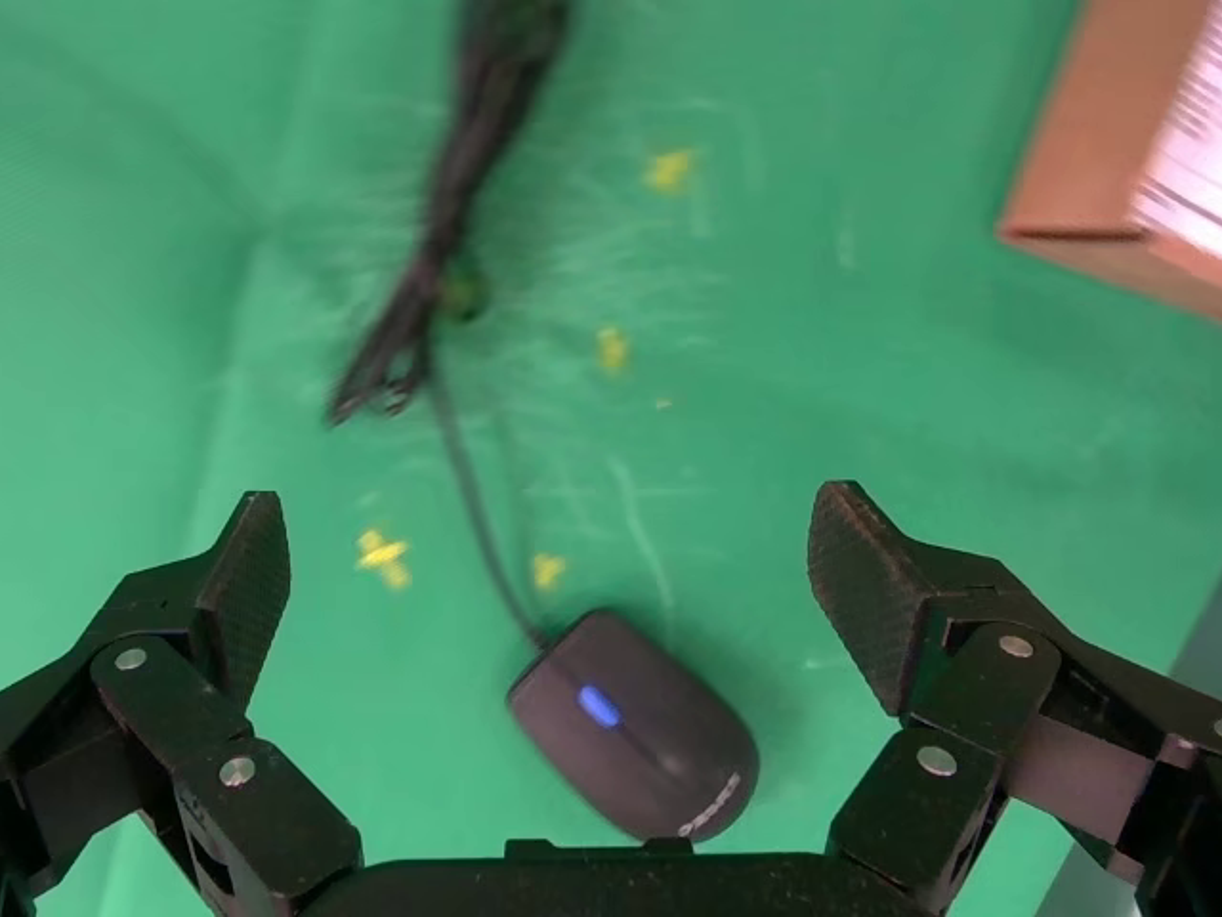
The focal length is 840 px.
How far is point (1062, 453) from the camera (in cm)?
33.7
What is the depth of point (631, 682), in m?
0.29
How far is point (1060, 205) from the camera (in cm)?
27.9
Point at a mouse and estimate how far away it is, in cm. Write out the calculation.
Position in the image: (636, 726)
Endpoints: (580, 793), (697, 676)
Size in the image = √((697 − 580)² + (793 − 676)²) = 165 px
Real size ≈ 5.9 cm
Depth = focal length × real size ÷ size in the image = 840 × 5.9 ÷ 165 = 30.0 cm
